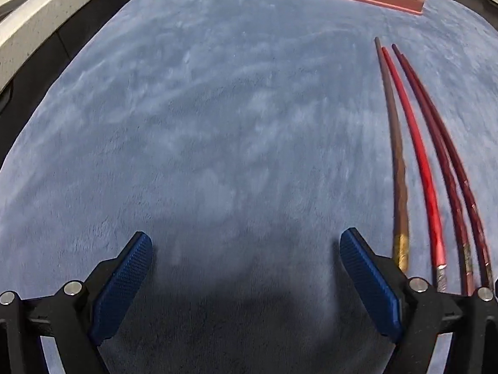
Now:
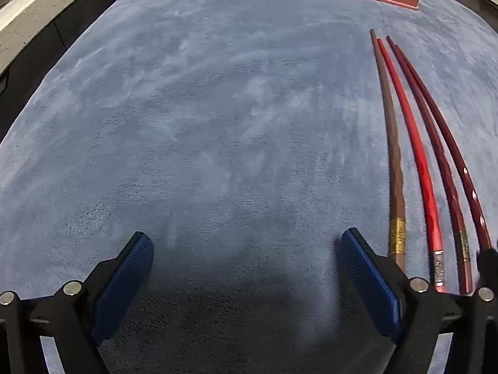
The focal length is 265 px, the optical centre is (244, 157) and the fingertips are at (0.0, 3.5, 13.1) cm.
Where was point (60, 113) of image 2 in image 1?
[64, 128]
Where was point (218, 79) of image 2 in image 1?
[222, 94]
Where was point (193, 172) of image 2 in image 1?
[197, 191]
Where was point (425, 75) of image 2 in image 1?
[429, 83]
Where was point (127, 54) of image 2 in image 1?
[130, 68]
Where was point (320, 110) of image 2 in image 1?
[323, 125]
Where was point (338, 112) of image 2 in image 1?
[342, 126]
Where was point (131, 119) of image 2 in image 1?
[135, 135]
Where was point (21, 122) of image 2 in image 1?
[25, 136]
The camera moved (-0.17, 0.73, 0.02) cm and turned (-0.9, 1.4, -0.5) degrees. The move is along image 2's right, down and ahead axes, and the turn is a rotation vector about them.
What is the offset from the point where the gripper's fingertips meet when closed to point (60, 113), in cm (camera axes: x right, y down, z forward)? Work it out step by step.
Same point in image 1: (64, 128)
Lens distortion: too large to triangulate
Depth by eye ≈ 16.5 cm
Right of the camera ≈ -14.0 cm
Down from the camera ≈ -3.4 cm
Offset = (right, down, depth) − fingertips = (-14.0, -3.4, 16.5) − (0.0, 3.5, 13.1) = (-14.0, -6.9, 3.4) cm
If I closed now, would that point be between the fingertips? no
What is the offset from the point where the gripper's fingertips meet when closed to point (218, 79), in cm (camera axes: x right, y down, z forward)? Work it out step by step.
Same point in image 1: (222, 94)
Lens distortion: too large to triangulate
Depth by eye ≈ 17.8 cm
Right of the camera ≈ -1.8 cm
Down from the camera ≈ -5.4 cm
Offset = (right, down, depth) − fingertips = (-1.8, -5.4, 17.8) − (0.0, 3.5, 13.1) = (-1.8, -8.9, 4.7) cm
If I closed now, would that point be between the fingertips? no
